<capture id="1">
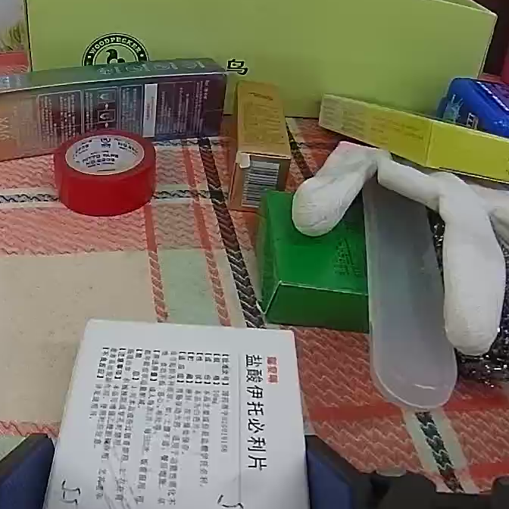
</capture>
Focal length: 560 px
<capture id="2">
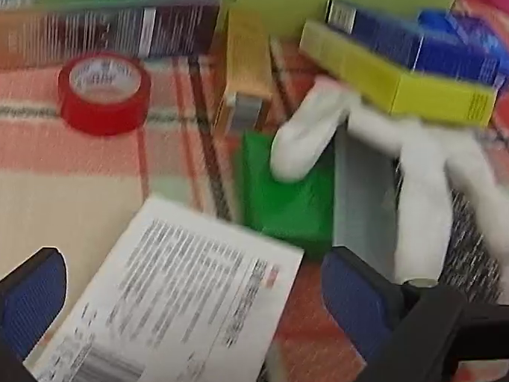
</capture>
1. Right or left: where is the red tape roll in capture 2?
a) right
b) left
b
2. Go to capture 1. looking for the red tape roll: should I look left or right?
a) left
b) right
a
